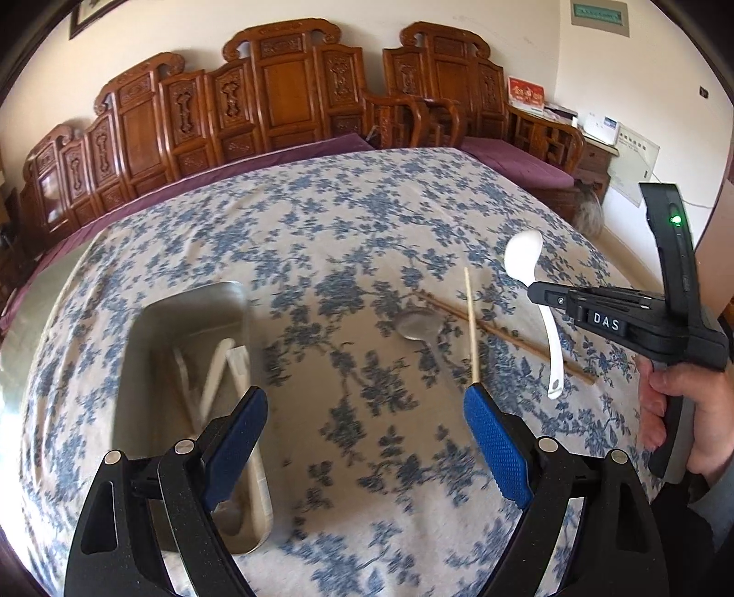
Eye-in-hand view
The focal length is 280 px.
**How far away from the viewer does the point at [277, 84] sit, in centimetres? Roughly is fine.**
~87cm

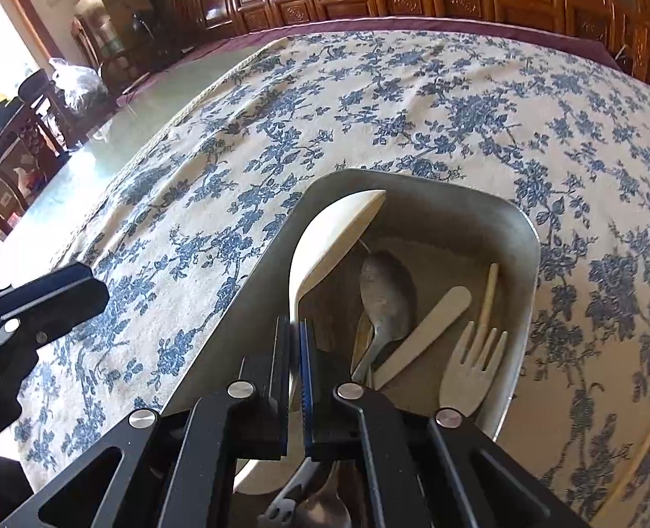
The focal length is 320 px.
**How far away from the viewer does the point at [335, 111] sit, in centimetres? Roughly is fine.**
~31cm

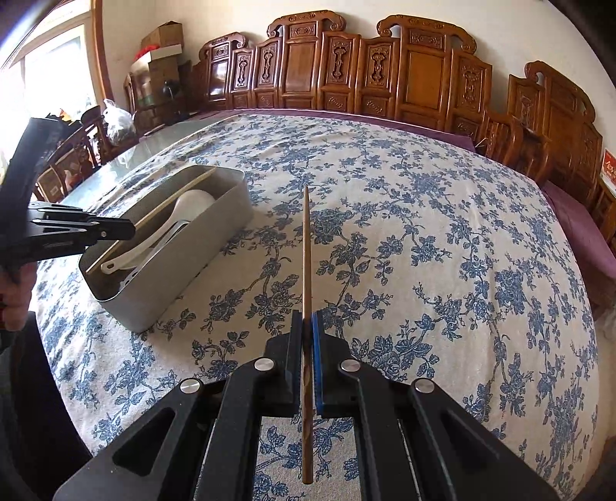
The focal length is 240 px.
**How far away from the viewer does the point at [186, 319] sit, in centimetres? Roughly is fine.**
~19cm

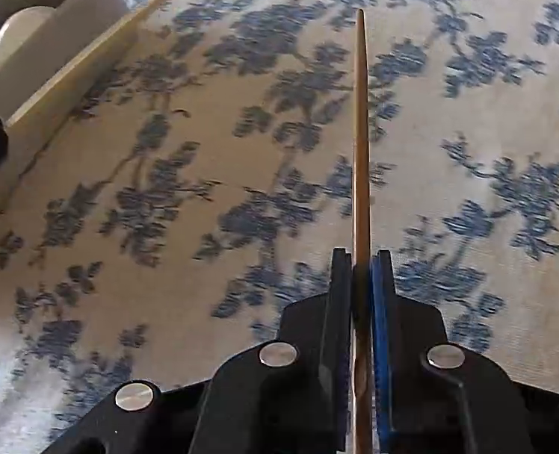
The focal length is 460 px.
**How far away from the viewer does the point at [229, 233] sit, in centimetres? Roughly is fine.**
~18cm

